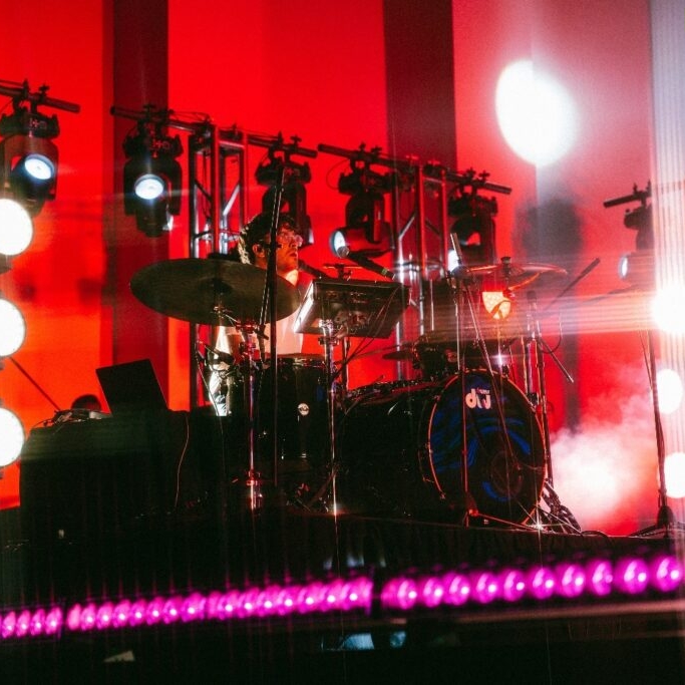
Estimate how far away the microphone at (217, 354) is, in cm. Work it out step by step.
Opposite edges: (204, 353), (233, 361)
Real size across the view ≈ 15.6 cm
Apparent size = √((233 − 204)² + (361 − 353)²) = 30 px
Focal length ≈ 1010 px
Distance = focal length × real size ÷ apparent size = 1010 × 15.6 ÷ 30 = 525.2 cm
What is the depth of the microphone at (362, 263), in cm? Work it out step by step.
Opposite edges: (337, 249), (394, 277)
Real size across the view ≈ 27.3 cm
Apparent size = √((394 − 337)² + (277 − 249)²) = 64 px
Distance = focal length × real size ÷ apparent size = 1010 × 27.3 ÷ 64 = 430.8 cm
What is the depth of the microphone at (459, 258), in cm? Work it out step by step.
Opposite edges: (456, 232), (457, 278)
Real size across the view ≈ 23.2 cm
Apparent size = √((457 − 456)² + (278 − 232)²) = 46 px
Distance = focal length × real size ÷ apparent size = 1010 × 23.2 ÷ 46 = 509.4 cm
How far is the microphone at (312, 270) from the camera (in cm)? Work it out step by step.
Opposite edges: (298, 261), (329, 276)
Real size across the view ≈ 16.4 cm
Apparent size = √((329 − 298)² + (276 − 261)²) = 34 px
Distance = focal length × real size ÷ apparent size = 1010 × 16.4 ÷ 34 = 487.2 cm
